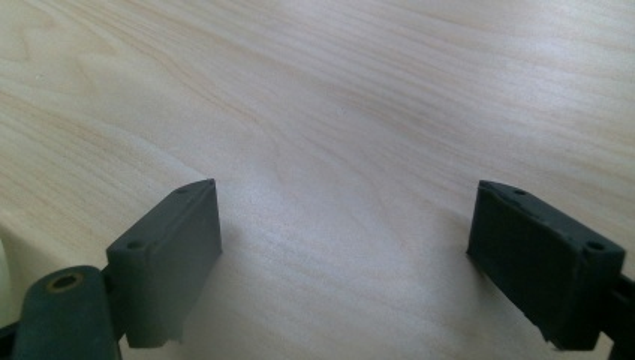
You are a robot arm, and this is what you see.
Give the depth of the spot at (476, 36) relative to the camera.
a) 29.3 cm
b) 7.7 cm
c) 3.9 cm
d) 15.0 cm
d

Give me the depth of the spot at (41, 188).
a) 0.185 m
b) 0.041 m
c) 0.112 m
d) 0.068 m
c

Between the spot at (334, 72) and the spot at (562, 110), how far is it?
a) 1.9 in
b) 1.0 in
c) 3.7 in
c

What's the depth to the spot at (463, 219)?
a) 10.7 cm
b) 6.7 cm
a

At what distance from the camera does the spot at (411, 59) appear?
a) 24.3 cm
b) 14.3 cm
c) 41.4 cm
b

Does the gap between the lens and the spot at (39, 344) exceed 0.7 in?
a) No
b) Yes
b

